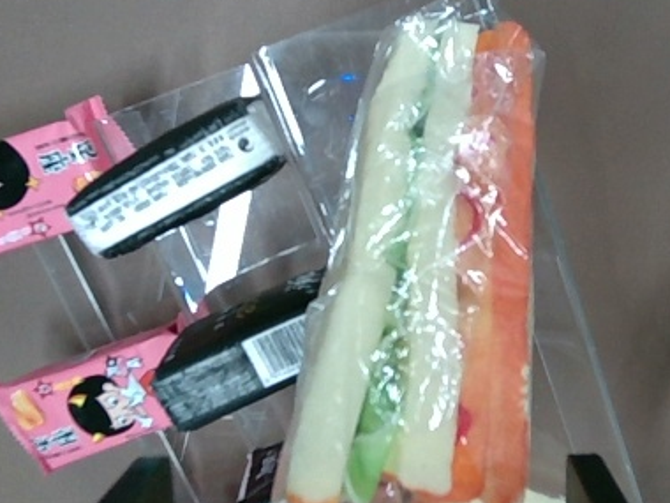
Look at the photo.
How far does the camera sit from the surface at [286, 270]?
396 mm
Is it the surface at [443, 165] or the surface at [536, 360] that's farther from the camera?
The surface at [536, 360]
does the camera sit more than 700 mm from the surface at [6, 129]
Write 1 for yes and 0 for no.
0
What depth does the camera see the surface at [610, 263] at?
384 mm
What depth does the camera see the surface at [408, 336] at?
158 mm
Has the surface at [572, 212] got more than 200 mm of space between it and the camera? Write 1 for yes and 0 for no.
1
